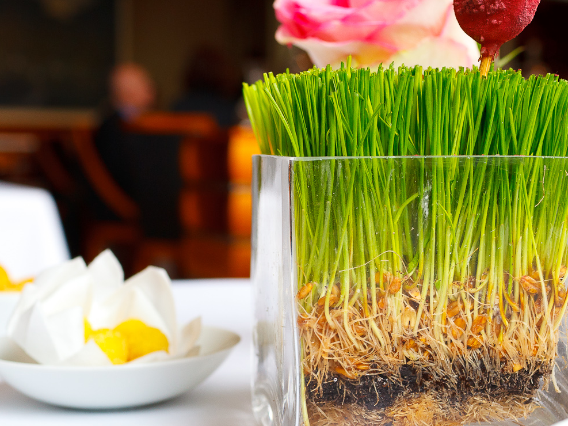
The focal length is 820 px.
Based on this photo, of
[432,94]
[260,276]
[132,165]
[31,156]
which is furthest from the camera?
[31,156]

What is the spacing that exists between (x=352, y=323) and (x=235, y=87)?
207 inches

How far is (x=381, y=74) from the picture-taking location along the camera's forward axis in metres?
0.35

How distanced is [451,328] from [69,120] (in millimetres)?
7274

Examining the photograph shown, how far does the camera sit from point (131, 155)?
12.4ft

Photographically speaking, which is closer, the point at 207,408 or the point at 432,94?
the point at 432,94

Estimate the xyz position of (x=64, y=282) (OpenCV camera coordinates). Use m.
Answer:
(-0.13, 0.04, 0.48)

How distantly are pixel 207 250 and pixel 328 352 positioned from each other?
8.96 feet

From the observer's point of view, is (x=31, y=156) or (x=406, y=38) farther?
(x=31, y=156)

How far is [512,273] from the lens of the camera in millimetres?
359

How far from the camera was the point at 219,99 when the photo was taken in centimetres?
442

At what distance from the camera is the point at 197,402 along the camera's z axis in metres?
0.46

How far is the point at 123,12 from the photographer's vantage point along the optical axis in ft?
23.6

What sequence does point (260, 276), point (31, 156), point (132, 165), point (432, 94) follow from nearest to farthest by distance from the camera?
point (432, 94) < point (260, 276) < point (132, 165) < point (31, 156)

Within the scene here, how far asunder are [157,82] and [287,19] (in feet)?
23.1

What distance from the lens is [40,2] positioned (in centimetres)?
715

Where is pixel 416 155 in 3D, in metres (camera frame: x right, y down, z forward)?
(0.06, -0.03, 0.36)

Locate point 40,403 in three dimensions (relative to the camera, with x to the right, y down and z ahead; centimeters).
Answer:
(-13, 10, 46)

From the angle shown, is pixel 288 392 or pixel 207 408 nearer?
pixel 288 392

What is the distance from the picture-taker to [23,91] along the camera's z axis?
23.7 ft

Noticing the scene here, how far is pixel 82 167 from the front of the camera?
4.09 m

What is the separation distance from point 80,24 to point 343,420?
7315 millimetres

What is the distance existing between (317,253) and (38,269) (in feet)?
4.25
